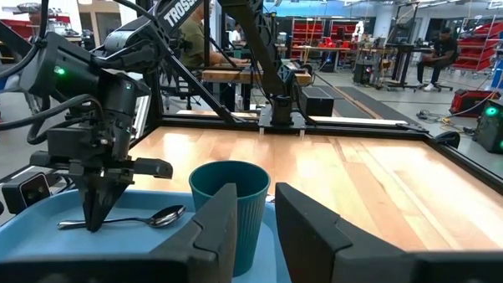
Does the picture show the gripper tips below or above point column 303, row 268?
Above
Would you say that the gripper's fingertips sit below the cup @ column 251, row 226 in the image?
No
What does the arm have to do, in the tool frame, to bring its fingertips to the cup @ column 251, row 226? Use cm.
right: 0.5, down: 10.6 and forward: 12.4
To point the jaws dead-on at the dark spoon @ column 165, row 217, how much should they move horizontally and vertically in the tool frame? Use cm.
left: 10.6 and down: 16.2
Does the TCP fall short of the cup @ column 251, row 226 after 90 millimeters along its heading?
Yes
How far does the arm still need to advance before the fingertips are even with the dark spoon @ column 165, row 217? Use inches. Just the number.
8.6
